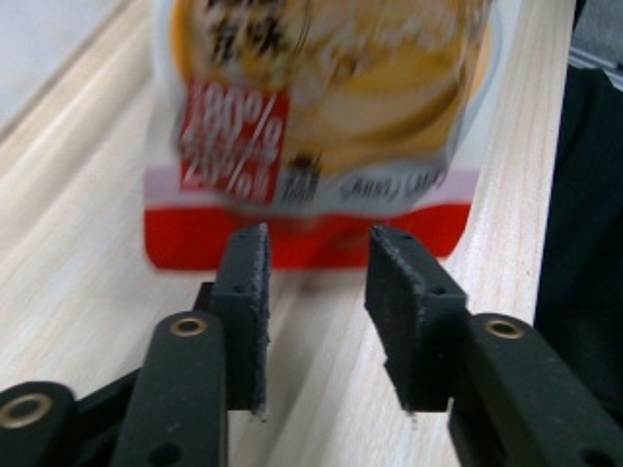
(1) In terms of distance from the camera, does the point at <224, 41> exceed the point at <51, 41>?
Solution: Nope.
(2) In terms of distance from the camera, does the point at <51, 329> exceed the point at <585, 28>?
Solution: Nope.
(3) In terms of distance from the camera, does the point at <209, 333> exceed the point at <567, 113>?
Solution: Nope.
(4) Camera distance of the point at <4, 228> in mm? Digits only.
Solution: 129
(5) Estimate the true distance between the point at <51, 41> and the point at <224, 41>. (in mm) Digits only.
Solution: 89
